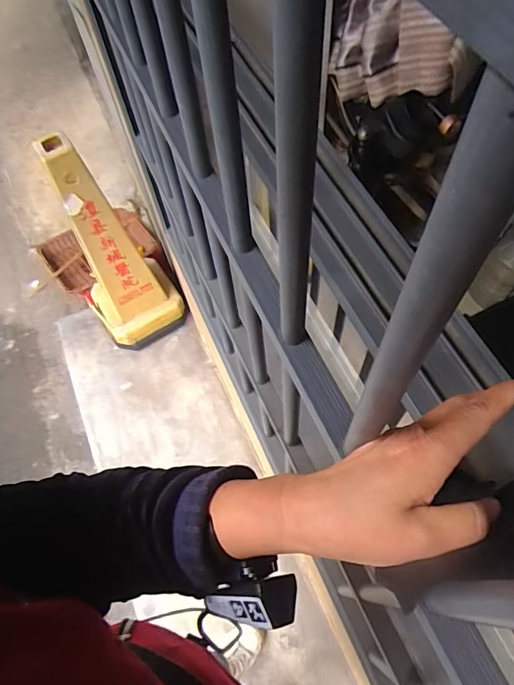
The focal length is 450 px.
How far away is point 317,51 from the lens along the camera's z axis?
0.573 feet

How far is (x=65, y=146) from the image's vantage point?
1183 millimetres

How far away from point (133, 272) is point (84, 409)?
556mm

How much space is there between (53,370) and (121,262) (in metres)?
0.72

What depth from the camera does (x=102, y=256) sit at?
1.44 metres

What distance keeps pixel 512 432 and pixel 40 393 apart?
1913 millimetres

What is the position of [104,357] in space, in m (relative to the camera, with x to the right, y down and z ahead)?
(-0.590, 0.060, 1.758)

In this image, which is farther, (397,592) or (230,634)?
(230,634)

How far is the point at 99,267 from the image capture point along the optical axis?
4.817 ft

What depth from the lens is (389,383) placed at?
7.81 inches

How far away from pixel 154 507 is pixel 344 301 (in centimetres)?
26.8

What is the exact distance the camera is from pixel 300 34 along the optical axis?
6.58 inches

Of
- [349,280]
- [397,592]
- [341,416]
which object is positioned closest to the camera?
[397,592]

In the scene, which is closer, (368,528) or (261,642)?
(368,528)

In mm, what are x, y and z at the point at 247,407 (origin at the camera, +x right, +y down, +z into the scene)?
(-20, 143, 972)

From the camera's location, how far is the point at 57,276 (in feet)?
6.21

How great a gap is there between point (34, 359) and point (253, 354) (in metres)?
1.62

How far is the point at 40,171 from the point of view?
8.443ft

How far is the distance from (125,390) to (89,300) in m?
0.44

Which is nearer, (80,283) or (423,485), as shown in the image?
(423,485)

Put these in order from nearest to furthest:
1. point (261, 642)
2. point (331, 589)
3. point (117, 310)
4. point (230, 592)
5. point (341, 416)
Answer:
1. point (230, 592)
2. point (341, 416)
3. point (331, 589)
4. point (261, 642)
5. point (117, 310)

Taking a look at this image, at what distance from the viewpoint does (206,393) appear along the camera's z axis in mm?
1648

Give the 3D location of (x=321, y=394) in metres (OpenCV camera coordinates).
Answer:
(0.050, 0.041, 0.346)
